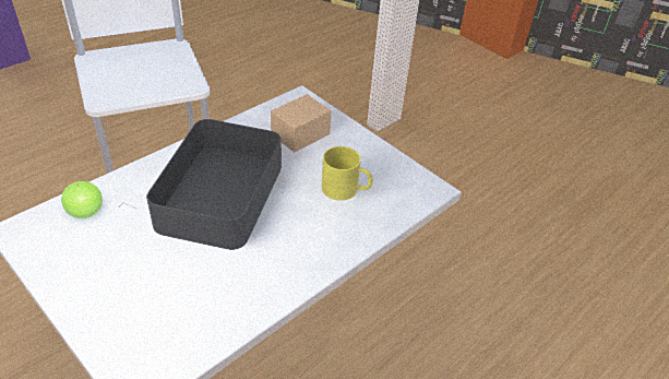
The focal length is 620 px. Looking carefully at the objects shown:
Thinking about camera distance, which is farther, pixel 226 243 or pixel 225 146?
pixel 225 146

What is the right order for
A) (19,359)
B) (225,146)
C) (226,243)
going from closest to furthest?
1. (226,243)
2. (225,146)
3. (19,359)

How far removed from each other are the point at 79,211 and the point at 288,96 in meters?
0.663

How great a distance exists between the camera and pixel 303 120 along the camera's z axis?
152.5cm

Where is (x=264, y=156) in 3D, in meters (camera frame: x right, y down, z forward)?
(-0.172, -0.080, 1.524)

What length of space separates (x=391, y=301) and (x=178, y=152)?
1.084 m

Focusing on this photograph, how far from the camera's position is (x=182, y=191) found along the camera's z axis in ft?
4.670

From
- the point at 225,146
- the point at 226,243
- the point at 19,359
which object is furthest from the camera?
the point at 19,359

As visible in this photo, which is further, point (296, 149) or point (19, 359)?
point (19, 359)

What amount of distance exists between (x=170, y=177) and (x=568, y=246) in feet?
5.557

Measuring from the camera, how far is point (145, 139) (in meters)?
2.796

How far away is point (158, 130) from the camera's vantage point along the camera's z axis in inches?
112.11

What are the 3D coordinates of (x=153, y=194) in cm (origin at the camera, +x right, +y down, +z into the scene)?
(-38.2, 1.2, 131.5)

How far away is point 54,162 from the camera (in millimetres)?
2650

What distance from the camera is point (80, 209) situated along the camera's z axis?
1.304m

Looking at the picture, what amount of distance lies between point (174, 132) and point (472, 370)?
1.679 metres

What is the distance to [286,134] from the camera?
5.059ft

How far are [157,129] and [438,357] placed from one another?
1.639 m

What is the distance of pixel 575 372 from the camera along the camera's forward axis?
2.021 m

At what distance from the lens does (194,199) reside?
4.616 ft

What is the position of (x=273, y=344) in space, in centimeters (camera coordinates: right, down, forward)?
(-20.3, 51.3, 204.5)

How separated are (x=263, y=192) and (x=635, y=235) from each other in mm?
1807
